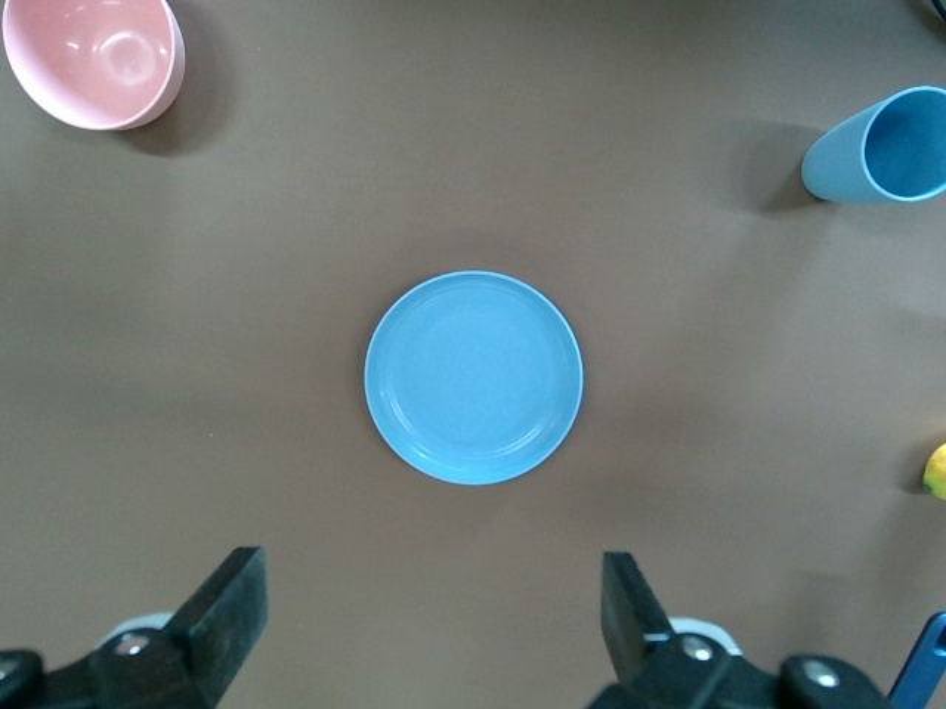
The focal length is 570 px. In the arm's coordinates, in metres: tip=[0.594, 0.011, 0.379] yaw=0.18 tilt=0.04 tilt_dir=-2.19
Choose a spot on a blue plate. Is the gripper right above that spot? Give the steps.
Blue plate: pixel (475, 361)
Where the gripper would land: (471, 363)
Error right in the image ≈ 0.003 m
Error up in the image ≈ 0.003 m
Image right, in the arm's axes = (cos(yaw), sin(yaw)) = (cos(0.18), sin(0.18)) = (0.984, 0.179)
Image up, in the arm's axes = (-sin(yaw), cos(yaw)) = (-0.179, 0.984)
Move = error right · image right + error up · image up = 0.003 · (0.984, 0.179) + 0.003 · (-0.179, 0.984) = (0.002, 0.003) m
Goal = tip + move = (0.594, 0.011) + (0.002, 0.003) = (0.596, 0.014) m
Length of the move = √(0.002² + 0.003²) = 0.004 m
Lined up (within 0.02 m)? 0.004 < 0.02, so yes
